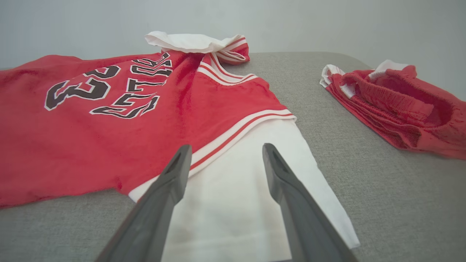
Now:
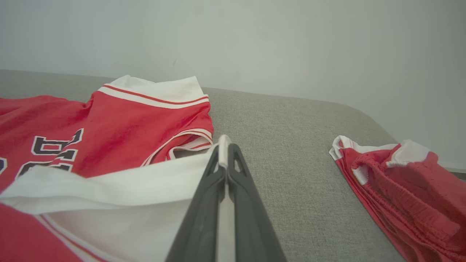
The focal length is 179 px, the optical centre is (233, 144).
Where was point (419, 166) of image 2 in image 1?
[398, 72]
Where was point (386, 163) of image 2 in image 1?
[369, 75]
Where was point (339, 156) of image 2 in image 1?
[328, 83]
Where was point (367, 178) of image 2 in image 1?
[354, 93]
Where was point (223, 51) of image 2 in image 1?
[208, 19]
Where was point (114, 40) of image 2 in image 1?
[100, 24]
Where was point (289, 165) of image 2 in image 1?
[284, 94]
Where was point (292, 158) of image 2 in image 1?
[287, 90]
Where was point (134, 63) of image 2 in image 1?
[123, 45]
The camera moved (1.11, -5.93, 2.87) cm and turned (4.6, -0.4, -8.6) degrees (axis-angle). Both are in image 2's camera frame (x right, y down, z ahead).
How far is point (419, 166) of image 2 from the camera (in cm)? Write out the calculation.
In image 1: (398, 72)
Lens distortion: too large to triangulate
Depth ≈ 16.4 cm
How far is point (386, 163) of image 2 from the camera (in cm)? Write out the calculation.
In image 1: (369, 75)
Lens distortion: small
With the camera's turn undone = (369, 75) rotated by (-4.6, 0.4, 8.6) degrees = (375, 111)
Shift in y = 111 − 163 = -52 px
Pixels from centre = 111 − 144 = -33 px
Depth = (focal length × move down − pixels from centre × move ahead) ÷ shift = (179 × (-5.93) − (-33) × 2.87) ÷ (-52) = (-1061.47 − (-94.71)) ÷ (-52) = -966.76 ÷ (-52) = 18.6 cm
